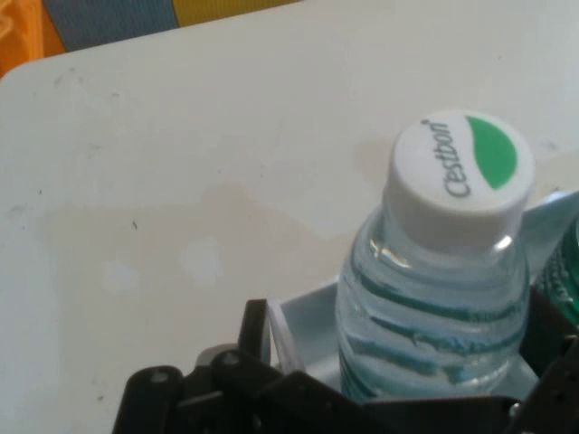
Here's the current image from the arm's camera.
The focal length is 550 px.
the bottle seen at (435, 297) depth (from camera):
0.152 metres.
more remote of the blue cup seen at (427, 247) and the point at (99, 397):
Not visible.
